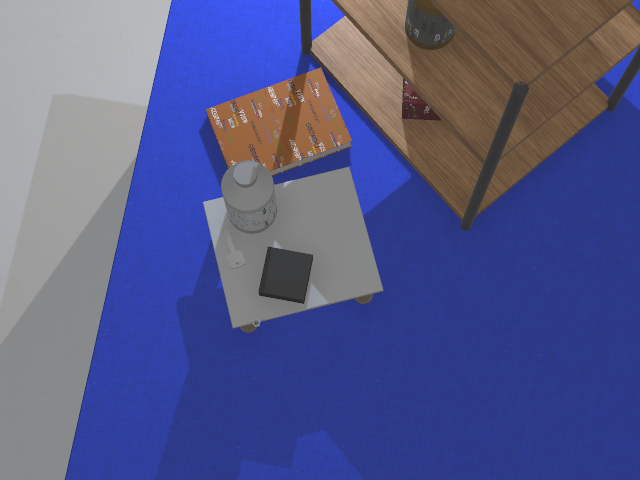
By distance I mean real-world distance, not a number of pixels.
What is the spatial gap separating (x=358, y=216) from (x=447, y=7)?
1.475 ft

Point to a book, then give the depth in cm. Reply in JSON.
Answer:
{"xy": [281, 124], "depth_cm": 176.6}

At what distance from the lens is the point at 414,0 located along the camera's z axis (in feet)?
4.73

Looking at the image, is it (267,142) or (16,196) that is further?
(16,196)

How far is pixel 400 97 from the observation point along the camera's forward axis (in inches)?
70.36

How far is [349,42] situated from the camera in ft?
5.95

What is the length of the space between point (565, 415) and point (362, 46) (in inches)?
24.59

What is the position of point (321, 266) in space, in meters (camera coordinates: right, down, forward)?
(0.002, 0.037, 1.648)

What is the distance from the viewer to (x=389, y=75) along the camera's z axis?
1.80 metres

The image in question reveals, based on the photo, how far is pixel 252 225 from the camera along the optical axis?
5.320ft

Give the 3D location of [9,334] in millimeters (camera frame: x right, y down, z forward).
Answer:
(-693, 211, 2657)

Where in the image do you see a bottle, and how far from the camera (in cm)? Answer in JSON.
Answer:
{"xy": [249, 196], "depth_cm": 154.1}

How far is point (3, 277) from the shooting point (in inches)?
106.03

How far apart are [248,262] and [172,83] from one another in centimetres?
33.9

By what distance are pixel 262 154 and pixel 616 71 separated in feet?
1.82

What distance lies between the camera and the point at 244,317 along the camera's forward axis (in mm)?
1629

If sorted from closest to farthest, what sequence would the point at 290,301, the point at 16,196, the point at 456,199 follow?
the point at 290,301
the point at 456,199
the point at 16,196

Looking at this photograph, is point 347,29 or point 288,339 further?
point 347,29

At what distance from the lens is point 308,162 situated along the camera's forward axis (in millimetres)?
1776
